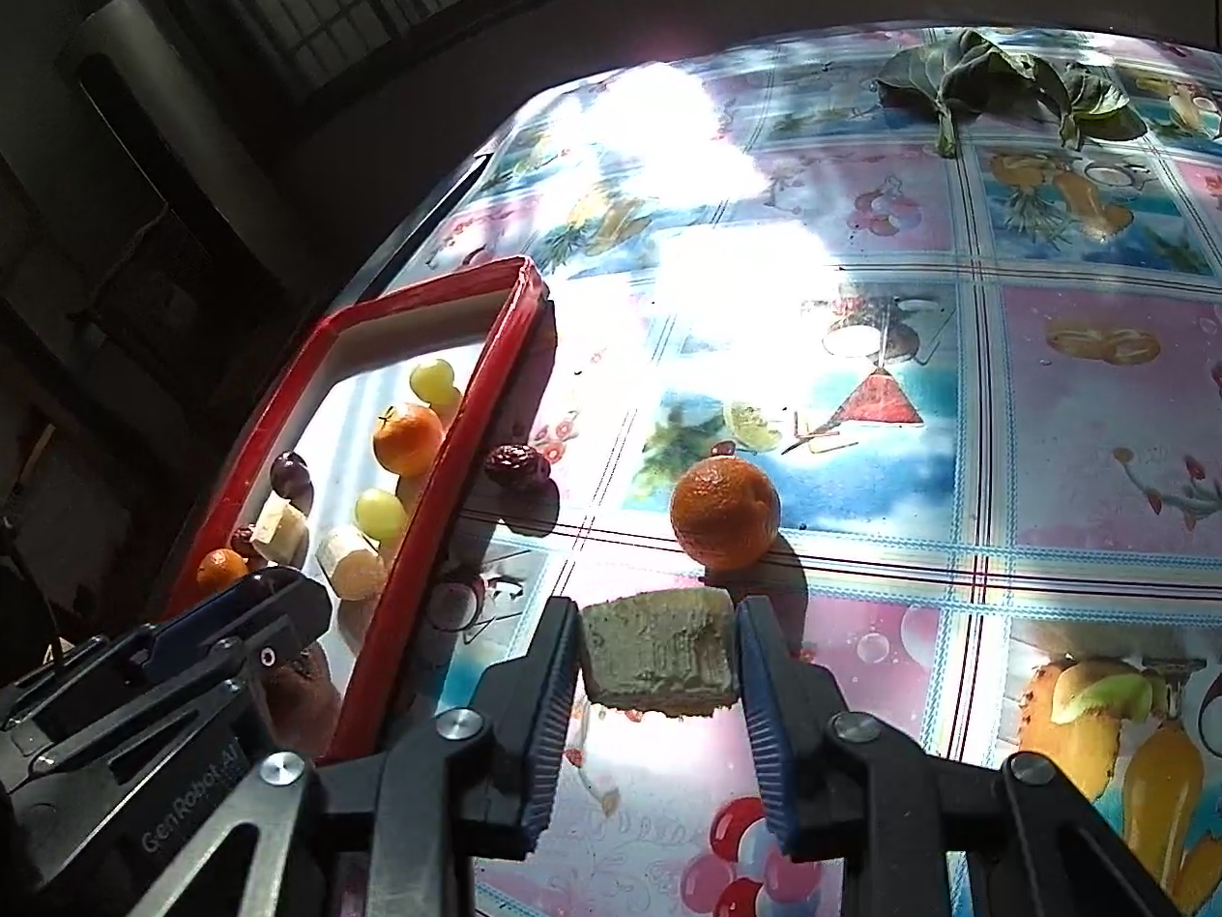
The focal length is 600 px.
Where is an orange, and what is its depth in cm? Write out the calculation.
Pixel: (721, 503)
Opposite edges: (725, 456), (725, 570)
Size in pixels = 570 - 456 = 114 px
Actual size: about 3.6 cm
Depth = focal length * actual size / size in pixels = 600 * 3.6 / 114 = 18.9 cm
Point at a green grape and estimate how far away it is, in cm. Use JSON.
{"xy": [378, 512], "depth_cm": 25.1}
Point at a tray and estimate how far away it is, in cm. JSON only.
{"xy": [475, 319], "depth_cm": 34.5}
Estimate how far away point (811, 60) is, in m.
0.414
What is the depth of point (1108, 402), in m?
0.174
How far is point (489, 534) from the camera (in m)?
0.246
